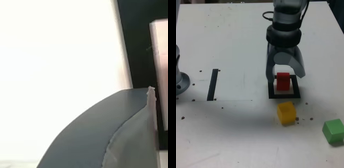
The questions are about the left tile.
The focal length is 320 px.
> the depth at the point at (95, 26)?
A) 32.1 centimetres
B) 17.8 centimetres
B
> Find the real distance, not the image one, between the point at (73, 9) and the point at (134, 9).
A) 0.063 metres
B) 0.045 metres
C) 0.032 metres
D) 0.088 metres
C
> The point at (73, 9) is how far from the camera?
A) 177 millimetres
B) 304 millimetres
A
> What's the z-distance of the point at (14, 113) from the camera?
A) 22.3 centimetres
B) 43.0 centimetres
A
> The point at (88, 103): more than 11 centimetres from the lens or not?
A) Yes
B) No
A
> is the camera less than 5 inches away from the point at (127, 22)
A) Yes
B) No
B
